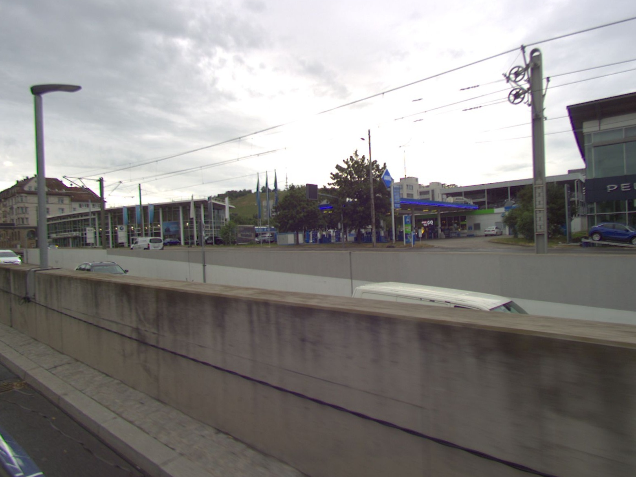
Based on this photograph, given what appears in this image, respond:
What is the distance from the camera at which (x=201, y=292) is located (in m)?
19.9

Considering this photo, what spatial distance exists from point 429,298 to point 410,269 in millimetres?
4137

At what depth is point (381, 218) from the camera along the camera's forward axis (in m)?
44.0

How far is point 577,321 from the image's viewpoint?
30.9ft

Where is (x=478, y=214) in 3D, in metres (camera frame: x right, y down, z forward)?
(27.53, -3.89, 69.09)

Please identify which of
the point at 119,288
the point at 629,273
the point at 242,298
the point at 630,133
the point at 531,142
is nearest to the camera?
the point at 629,273

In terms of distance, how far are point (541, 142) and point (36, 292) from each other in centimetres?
1456

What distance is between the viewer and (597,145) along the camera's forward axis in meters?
34.7

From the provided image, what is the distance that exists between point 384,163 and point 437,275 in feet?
118

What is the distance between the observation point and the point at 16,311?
6.39 m

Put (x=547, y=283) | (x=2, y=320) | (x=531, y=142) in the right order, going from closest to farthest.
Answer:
(x=2, y=320)
(x=547, y=283)
(x=531, y=142)

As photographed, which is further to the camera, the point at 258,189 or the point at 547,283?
the point at 258,189

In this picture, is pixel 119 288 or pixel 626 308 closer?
pixel 626 308

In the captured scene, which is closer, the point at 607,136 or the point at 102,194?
the point at 607,136

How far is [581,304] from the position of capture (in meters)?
9.36

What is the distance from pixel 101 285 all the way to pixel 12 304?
13790mm

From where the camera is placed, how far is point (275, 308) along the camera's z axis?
1632 centimetres

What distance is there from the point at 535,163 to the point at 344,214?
32213 mm

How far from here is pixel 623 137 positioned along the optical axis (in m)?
33.6

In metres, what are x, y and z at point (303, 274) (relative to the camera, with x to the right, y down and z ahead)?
(-0.53, 1.32, 15.29)

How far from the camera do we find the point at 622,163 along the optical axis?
37938 mm

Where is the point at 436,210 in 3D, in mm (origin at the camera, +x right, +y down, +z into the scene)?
(19571, -4441, 66595)

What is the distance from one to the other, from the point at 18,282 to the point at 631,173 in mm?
41341
